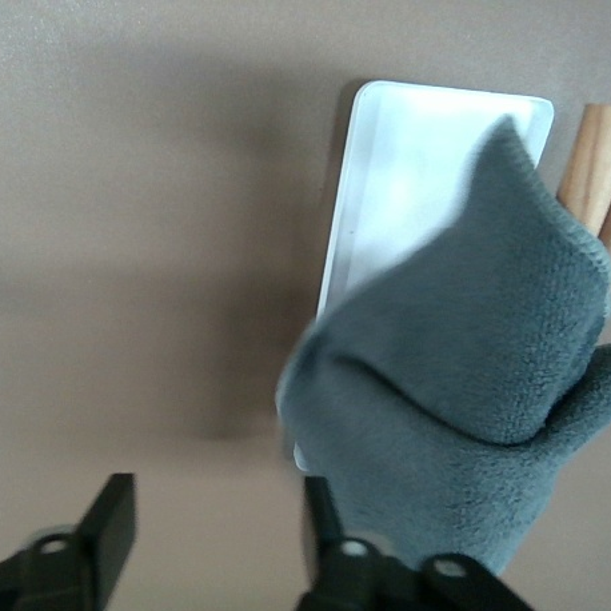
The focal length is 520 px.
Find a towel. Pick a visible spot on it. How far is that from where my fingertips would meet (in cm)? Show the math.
Where the fingertips would meet: at (218, 521), depth ~ 16.4 cm
Towel: at (440, 394), depth ~ 20.9 cm
Ahead = object depth - fingertip depth = 20.9 - 16.4 = 4.5 cm
Right of the fingertips ~ 8.7 cm
Down from the fingertips ~ -3.5 cm
Distance = sqrt(ahead**2 + right**2 + down**2) = sqrt(4.5**2 + 8.7**2 + (-3.5)**2) = 10.4 cm
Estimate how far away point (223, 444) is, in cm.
34.2
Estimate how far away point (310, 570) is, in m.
0.140
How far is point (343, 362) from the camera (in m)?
0.264
